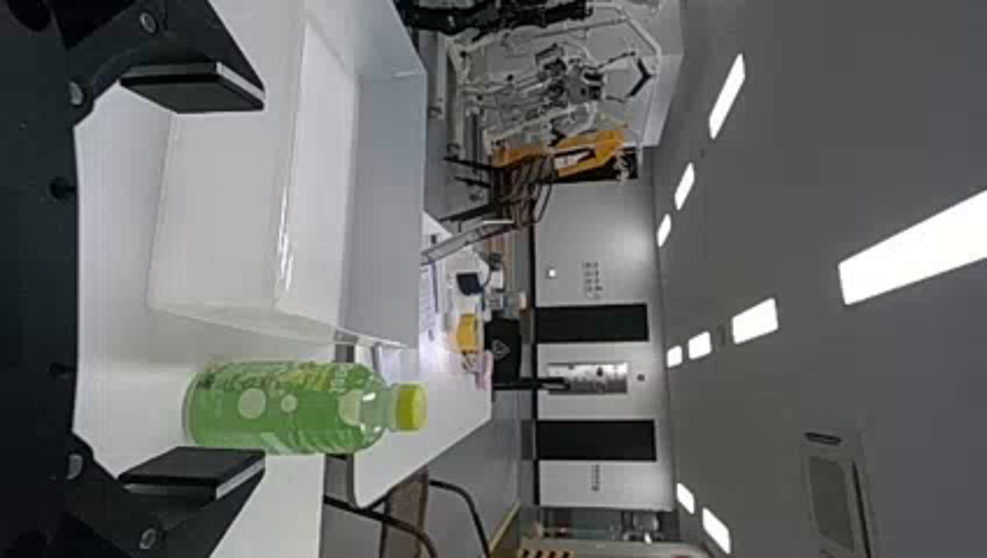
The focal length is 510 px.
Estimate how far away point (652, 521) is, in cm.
795.7
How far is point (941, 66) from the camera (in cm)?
221.8
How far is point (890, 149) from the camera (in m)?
2.57
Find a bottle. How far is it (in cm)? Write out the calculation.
Position in the image: (278, 408)
Edges: (187, 408), (424, 408)
Apparent size = 424 - 187 = 237 px
Physical size ≈ 15.5 cm
Distance = focal length × physical size / apparent size = 510 × 15.5 / 237 = 33.4 cm
